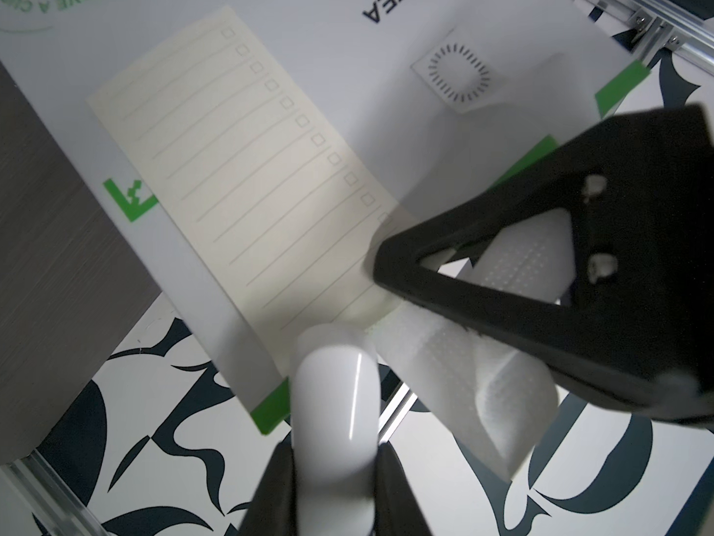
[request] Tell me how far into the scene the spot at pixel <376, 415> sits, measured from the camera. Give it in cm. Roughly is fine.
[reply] 9 cm
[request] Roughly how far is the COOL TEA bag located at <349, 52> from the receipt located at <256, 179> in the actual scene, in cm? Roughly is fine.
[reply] 6 cm
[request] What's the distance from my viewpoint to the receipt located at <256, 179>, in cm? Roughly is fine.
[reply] 12 cm
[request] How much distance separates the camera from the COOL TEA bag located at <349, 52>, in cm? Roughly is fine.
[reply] 14 cm
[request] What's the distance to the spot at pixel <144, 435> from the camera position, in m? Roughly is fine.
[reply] 0.53 m
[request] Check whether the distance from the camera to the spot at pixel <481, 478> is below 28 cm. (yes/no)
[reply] No
